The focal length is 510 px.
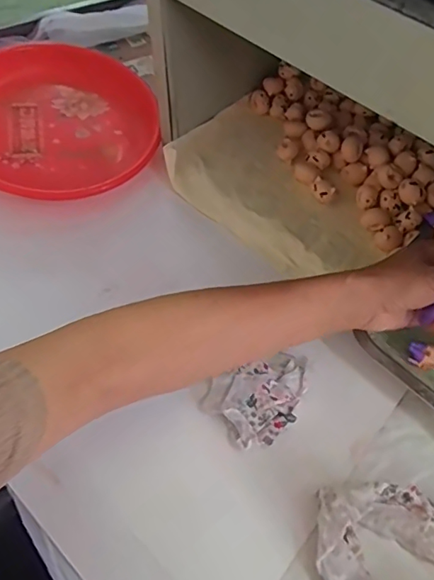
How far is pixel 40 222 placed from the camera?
1.839 feet

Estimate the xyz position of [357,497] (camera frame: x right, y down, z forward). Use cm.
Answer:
(10.4, 15.1, 38.7)

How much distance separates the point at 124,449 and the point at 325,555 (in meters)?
0.176

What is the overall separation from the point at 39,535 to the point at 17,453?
0.541 ft

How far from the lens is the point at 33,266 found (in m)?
0.548

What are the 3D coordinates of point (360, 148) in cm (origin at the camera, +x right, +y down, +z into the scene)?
(16.2, -16.0, 56.0)

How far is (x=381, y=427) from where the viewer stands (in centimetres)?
44.7

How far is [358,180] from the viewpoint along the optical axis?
0.570 m

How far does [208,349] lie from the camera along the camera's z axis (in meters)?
0.384

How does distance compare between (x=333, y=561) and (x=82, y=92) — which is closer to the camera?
(x=333, y=561)

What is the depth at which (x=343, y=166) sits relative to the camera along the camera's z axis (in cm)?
57.0

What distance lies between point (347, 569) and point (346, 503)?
47 millimetres

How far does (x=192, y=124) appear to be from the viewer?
1.951ft

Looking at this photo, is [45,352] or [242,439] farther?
[242,439]

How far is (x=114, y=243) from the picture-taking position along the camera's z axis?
55.5 cm

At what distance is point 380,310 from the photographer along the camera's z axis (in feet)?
1.368

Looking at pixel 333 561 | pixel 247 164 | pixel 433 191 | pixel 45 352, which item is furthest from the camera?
pixel 247 164

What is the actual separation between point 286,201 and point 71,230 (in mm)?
236

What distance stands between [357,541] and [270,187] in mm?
349

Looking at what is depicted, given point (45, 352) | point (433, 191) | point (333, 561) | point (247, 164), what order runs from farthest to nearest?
point (247, 164)
point (433, 191)
point (333, 561)
point (45, 352)

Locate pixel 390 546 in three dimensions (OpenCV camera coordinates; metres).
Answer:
(0.136, 0.198, 0.413)

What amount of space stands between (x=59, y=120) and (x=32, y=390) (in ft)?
1.337
